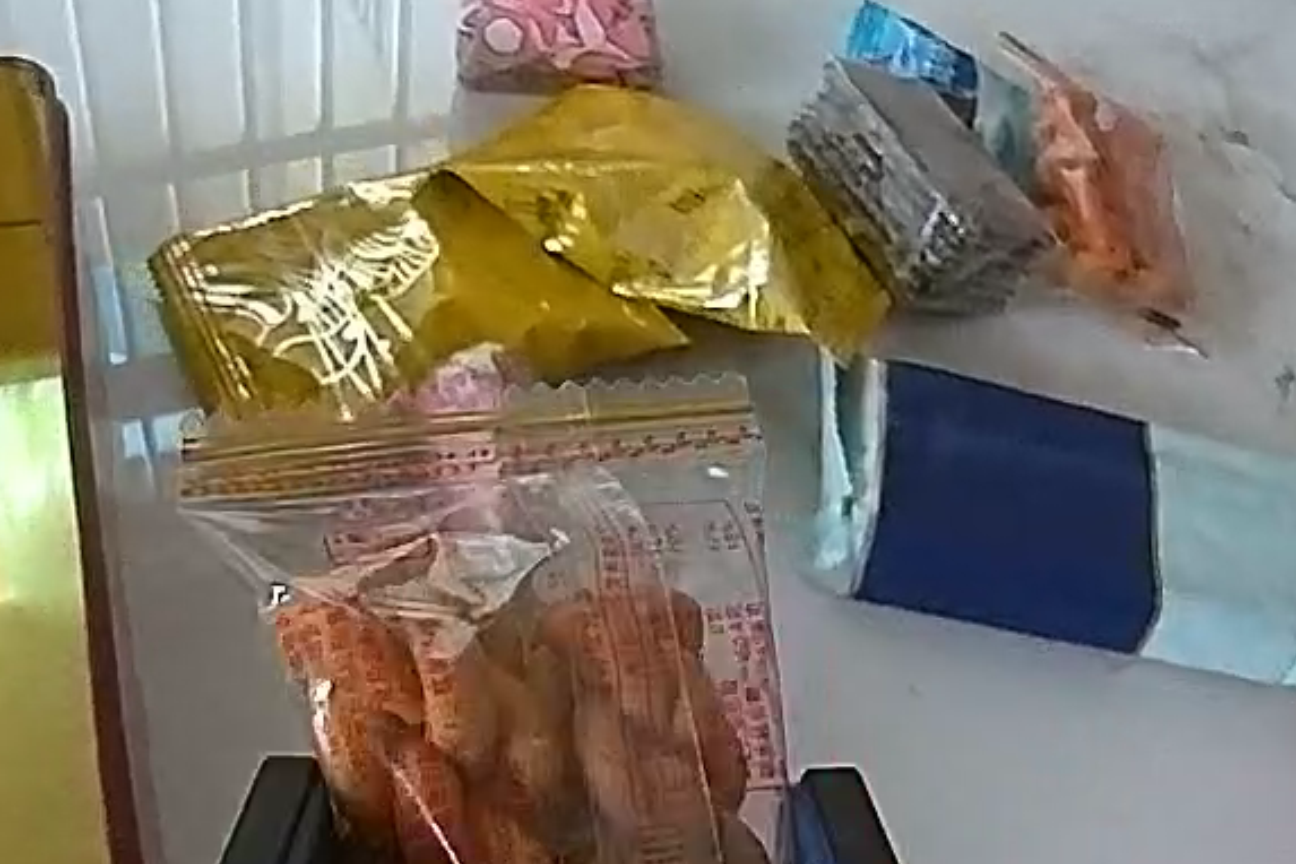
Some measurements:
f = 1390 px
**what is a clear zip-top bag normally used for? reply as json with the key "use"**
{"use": "storing small items or food"}

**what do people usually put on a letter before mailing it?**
a postage stamp

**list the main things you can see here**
clear zip bag, gold foil packaging, grey packet, orange packet, blue packets, pink packet

**Is the blue packet at (1077, 523) or is the silver packet at (905, 182) the farther one from the camera? Return JSON.**
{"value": "silver packet"}

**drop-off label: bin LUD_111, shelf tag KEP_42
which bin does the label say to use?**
the label says to use bin LUD_111.

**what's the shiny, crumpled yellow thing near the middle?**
it's a gold foil wrapper or packet.

